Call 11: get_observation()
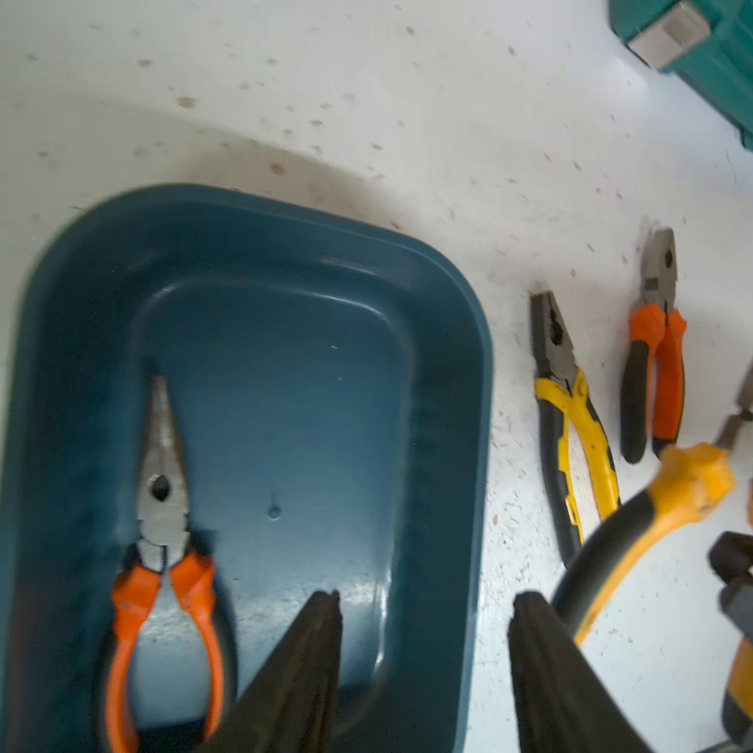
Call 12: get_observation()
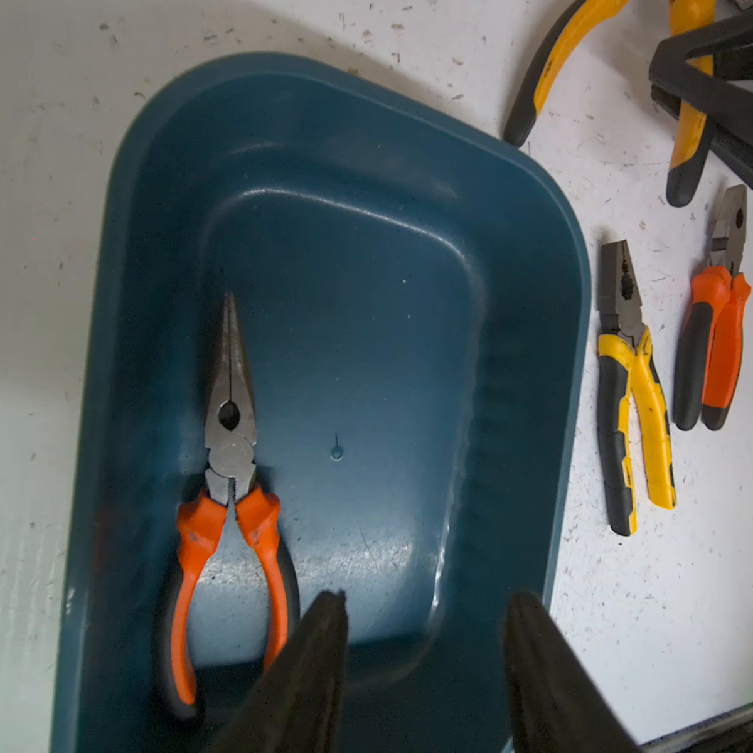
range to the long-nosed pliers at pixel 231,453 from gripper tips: 105 mm.
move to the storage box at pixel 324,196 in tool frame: Left by 45 mm, up by 70 mm and forward by 134 mm.
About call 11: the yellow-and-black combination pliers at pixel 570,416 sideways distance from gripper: Right by 95 mm.
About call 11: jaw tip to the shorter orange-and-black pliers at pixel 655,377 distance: 281 mm.
